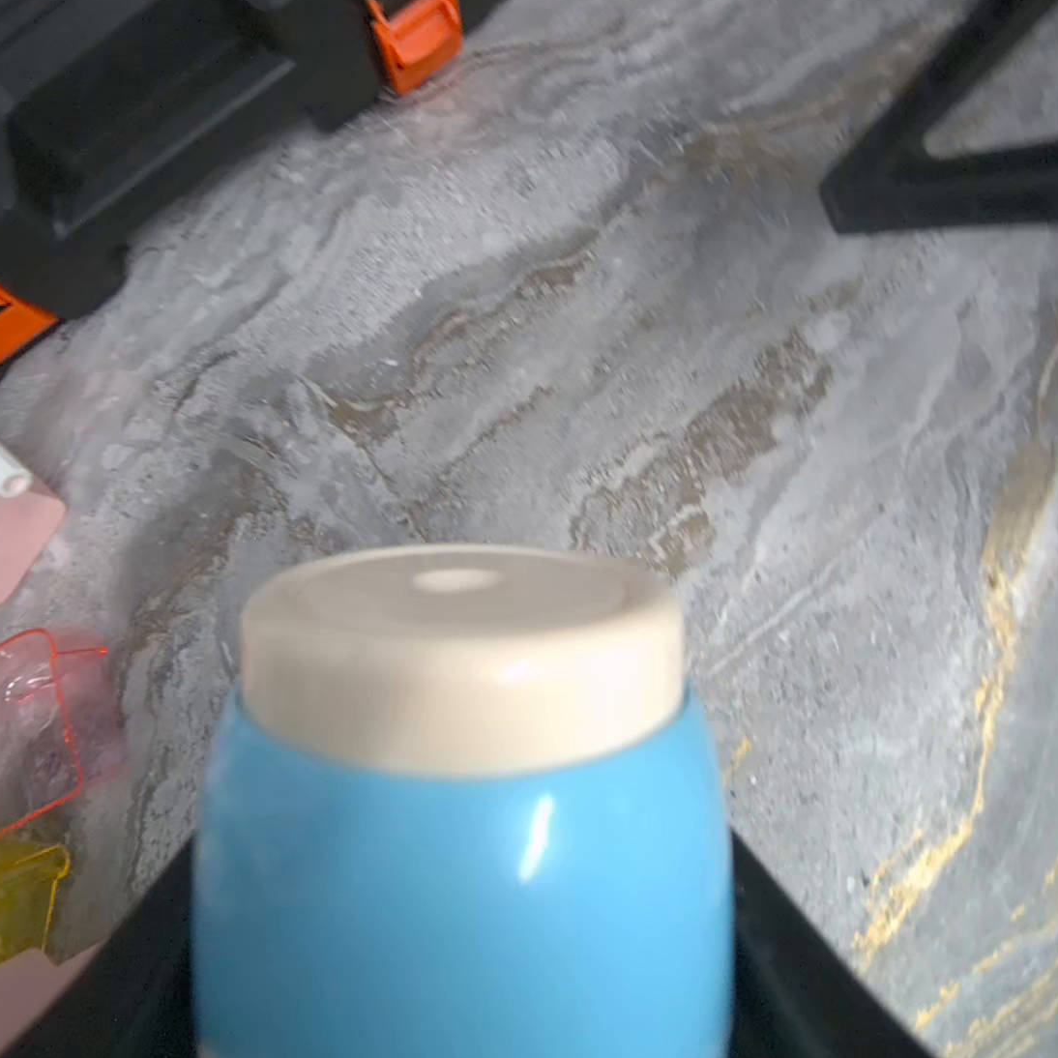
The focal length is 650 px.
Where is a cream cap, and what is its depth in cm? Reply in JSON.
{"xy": [459, 661], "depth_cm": 5.7}
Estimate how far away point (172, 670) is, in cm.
26.3
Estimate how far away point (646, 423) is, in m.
0.24
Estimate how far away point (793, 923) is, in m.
0.06
